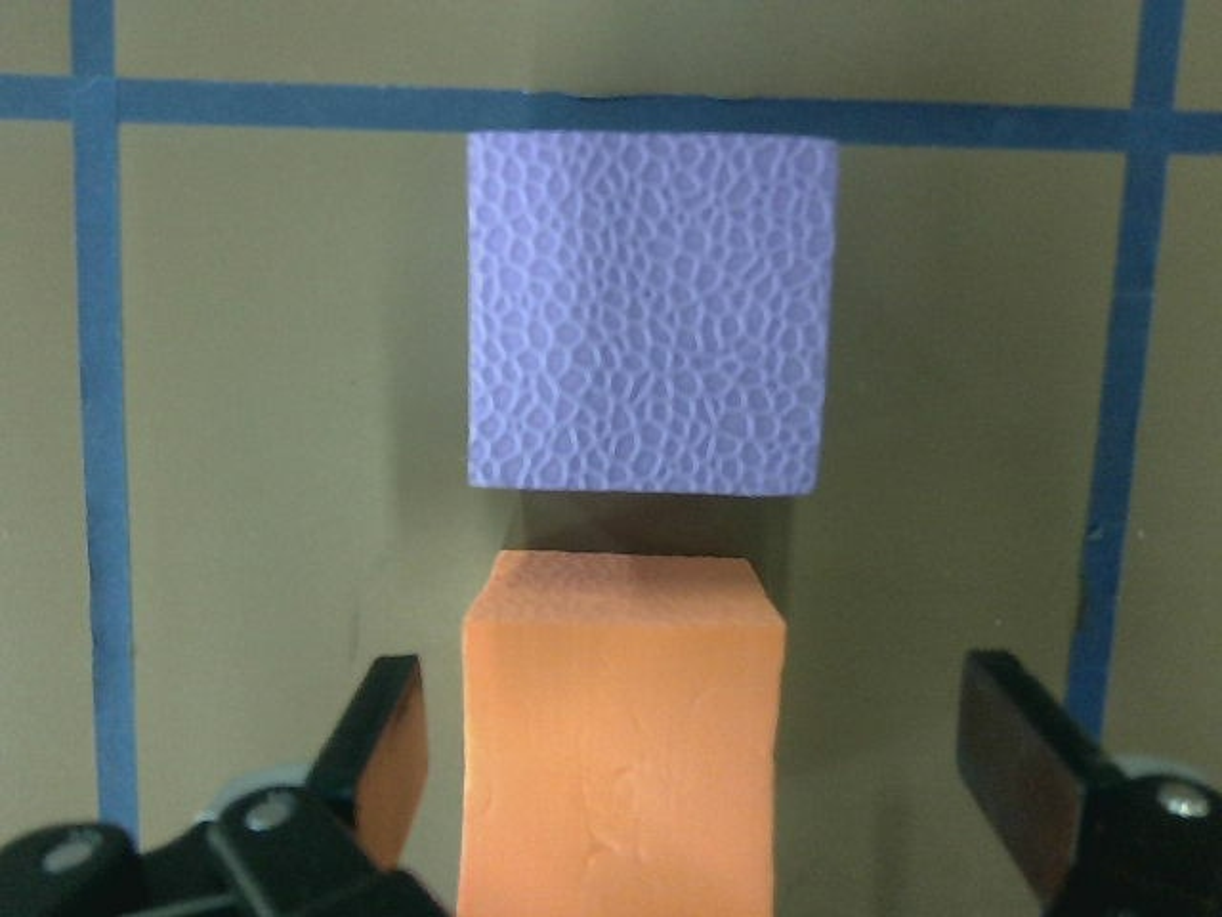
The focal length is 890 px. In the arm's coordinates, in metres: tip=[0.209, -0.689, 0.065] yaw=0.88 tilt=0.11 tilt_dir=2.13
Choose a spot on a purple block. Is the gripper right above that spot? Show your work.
Purple block: at (652, 268)
Spot straight below the gripper: (690, 669)
Gap right in the image: about -0.007 m
Gap up in the image: about 0.071 m
Image right, in the arm's axes = (cos(yaw), sin(yaw)) = (cos(0.88), sin(0.88)) = (0.637, 0.771)
Image up, in the arm's axes = (-sin(yaw), cos(yaw)) = (-0.771, 0.637)
Move = gap right * image right + gap up * image up = -0.007 * (0.637, 0.771) + 0.071 * (-0.771, 0.637) = (-0.059, 0.040) m
Target = tip + move = (0.209, -0.689) + (-0.059, 0.040) = (0.150, -0.649) m
Distance to move = sqrt((-0.059)^2 + 0.040^2) = 0.071 m
Lined up (within 0.02 m)? 0.071 >= 0.02, so no
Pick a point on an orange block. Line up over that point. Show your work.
Orange block: at (621, 677)
Spot straight below the gripper: (690, 669)
Gap right in the image: about -0.012 m
Gap up in the image: about -0.001 m
Image right, in the arm's axes = (cos(yaw), sin(yaw)) = (cos(0.88), sin(0.88)) = (0.637, 0.771)
Image up, in the arm's axes = (-sin(yaw), cos(yaw)) = (-0.771, 0.637)
Move = gap right * image right + gap up * image up = -0.012 * (0.637, 0.771) + (-0.001) * (-0.771, 0.637) = (-0.007, -0.010) m
Target = tip + move = (0.209, -0.689) + (-0.007, -0.010) = (0.202, -0.699) m
Distance to move = sqrt((-0.007)^2 + (-0.010)^2) = 0.012 m
Lined up before moving (within 0.02 m)? 0.012 < 0.02, so yes
